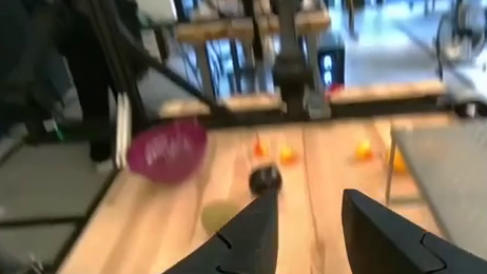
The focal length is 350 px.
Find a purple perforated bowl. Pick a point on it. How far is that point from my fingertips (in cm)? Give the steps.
Where the fingertips would meet: at (318, 208), depth ≈ 10.9 cm
Purple perforated bowl: at (166, 152), depth ≈ 66.9 cm
Ahead = object depth - fingertip depth = 66.9 - 10.9 = 56.0 cm
Right of the fingertips ≈ -24.3 cm
Down from the fingertips ≈ -1.5 cm
Distance = √(ahead² + right² + down²) = √(56.0² + (-24.3)² + (-1.5)²) = 61.1 cm
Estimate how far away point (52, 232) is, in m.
1.69
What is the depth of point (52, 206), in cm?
185.6
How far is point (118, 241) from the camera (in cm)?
53.1
